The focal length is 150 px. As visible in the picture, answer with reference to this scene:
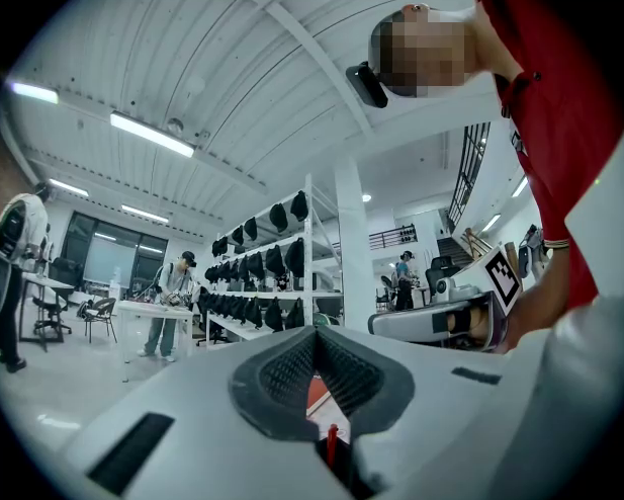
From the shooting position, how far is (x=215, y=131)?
1529 mm

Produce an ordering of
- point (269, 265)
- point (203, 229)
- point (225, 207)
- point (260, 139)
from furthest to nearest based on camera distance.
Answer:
point (203, 229) > point (225, 207) > point (260, 139) > point (269, 265)

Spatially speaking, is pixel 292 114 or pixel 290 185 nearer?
pixel 292 114

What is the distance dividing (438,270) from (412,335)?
93.52 inches

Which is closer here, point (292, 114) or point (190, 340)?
point (190, 340)

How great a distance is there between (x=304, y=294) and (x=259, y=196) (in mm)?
2498

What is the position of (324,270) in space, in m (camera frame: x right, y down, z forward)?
(0.105, 0.180, 1.309)

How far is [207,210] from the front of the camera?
3.339 m

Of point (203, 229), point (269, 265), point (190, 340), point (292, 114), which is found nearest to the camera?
point (269, 265)

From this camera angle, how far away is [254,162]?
2154 millimetres

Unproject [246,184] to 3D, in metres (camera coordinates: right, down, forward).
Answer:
(-1.116, -1.114, 2.374)

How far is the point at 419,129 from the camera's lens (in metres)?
1.312

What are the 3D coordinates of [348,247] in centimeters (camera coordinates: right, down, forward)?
(34.5, -2.4, 142.5)

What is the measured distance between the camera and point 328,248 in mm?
1413

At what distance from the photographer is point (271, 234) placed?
2103 mm

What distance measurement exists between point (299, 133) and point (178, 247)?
506.8 centimetres

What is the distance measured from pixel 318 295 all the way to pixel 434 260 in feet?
6.334

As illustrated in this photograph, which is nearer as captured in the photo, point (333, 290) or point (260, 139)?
point (333, 290)

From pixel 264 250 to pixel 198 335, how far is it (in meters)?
2.623

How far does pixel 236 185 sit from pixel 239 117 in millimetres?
1388

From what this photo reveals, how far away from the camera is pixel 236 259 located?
66.61 inches

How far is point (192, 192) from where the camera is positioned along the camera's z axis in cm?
267.2

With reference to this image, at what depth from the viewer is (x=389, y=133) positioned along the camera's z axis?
1453mm
